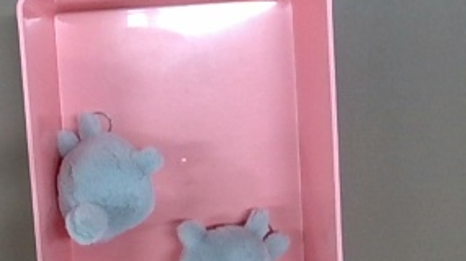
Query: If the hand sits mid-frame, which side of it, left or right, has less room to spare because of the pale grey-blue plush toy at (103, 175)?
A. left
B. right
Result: A
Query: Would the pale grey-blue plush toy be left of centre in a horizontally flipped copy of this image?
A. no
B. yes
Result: A
